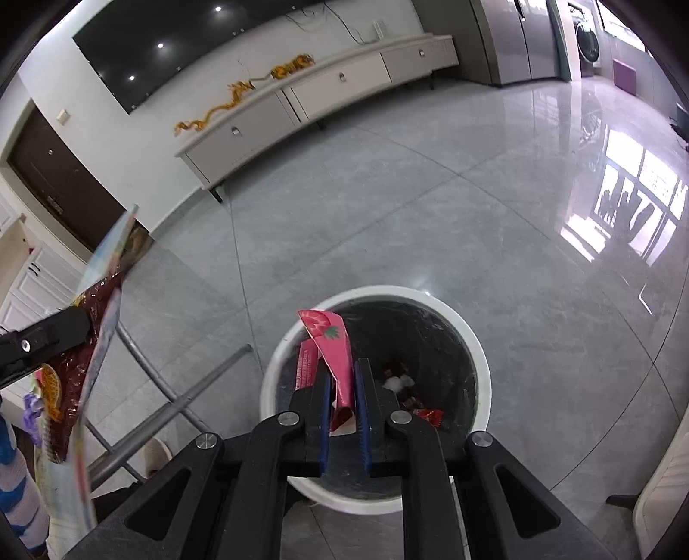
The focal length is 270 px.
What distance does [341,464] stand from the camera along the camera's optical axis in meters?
0.29

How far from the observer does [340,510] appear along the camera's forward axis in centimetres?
18.8

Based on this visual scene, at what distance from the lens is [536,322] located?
44.5cm

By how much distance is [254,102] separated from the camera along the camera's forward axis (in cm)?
100.3

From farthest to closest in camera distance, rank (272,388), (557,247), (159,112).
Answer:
1. (159,112)
2. (557,247)
3. (272,388)

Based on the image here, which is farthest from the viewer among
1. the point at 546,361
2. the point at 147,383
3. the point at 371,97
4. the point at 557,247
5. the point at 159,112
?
the point at 371,97

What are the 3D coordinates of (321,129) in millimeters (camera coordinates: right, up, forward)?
(-117, 1024, 1355)

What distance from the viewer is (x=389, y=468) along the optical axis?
63 mm

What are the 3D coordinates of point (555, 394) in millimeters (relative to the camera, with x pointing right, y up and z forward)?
(412, -181, 359)

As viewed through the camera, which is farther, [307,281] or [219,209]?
[219,209]

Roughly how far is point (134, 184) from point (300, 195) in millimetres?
1237

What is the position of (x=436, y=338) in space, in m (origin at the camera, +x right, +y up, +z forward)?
(0.114, -0.046, 0.300)

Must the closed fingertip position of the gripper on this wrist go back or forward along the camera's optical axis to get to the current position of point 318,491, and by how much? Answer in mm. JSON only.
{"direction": "forward", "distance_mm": 78}

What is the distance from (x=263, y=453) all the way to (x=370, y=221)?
77.8 cm

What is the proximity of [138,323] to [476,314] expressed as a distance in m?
1.46

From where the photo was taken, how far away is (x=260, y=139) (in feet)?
3.84

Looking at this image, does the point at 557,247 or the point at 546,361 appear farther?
the point at 557,247

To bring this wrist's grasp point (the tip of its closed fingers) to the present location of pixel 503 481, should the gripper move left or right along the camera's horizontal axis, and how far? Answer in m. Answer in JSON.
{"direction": "right", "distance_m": 0.044}

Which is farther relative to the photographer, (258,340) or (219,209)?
(219,209)

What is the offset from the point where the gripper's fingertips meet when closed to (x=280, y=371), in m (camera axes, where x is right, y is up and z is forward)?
(-0.074, -0.051, 0.182)

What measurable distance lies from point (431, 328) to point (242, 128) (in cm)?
135.0

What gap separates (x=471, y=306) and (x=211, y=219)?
4.267ft

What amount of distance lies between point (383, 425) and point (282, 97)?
147.5cm

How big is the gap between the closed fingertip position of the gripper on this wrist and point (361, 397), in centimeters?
3.7

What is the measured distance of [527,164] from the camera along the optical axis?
664mm

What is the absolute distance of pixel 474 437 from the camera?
2.53 inches

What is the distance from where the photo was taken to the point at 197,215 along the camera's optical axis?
54.85 inches
